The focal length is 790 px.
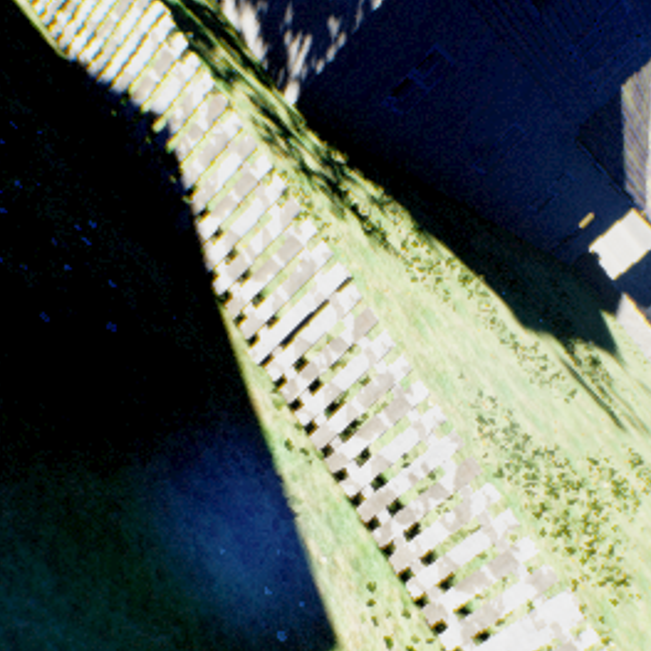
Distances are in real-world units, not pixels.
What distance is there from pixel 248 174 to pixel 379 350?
7.36ft

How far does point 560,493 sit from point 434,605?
19.9ft

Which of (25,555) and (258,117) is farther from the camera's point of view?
(258,117)

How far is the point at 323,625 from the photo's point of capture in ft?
18.9

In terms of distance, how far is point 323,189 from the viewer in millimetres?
13721

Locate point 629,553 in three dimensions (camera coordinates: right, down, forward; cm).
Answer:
(517, 388, 1264)

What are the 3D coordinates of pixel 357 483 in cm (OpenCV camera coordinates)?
(30, 149, 718)

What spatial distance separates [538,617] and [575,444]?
29.9ft

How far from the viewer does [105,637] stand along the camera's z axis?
14.4ft

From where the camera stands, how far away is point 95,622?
442cm

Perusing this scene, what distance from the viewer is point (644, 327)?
3270 cm

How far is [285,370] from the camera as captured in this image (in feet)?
25.3

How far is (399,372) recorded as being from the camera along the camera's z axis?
7051mm

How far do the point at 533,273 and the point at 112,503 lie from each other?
69.1 ft

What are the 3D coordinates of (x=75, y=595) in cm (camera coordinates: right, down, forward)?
(-142, 156, 447)

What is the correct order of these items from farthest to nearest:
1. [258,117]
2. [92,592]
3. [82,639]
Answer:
[258,117] > [92,592] > [82,639]

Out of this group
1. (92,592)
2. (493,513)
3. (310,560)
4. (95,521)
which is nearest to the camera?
(92,592)

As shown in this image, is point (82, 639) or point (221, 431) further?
point (221, 431)

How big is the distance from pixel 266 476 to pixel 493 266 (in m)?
14.9

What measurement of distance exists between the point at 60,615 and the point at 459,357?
948 centimetres

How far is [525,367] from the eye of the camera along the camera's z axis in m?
15.9

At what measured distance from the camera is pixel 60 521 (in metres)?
4.79
